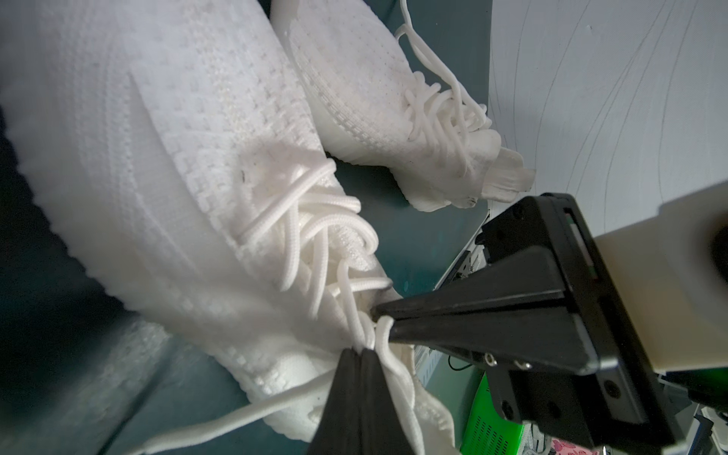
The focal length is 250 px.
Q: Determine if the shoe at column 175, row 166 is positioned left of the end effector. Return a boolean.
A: true
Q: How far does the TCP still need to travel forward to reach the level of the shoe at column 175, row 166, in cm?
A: ~0.9 centimeters
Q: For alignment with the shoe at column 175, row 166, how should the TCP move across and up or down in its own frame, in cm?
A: left 5.3 centimeters / up 6.8 centimeters
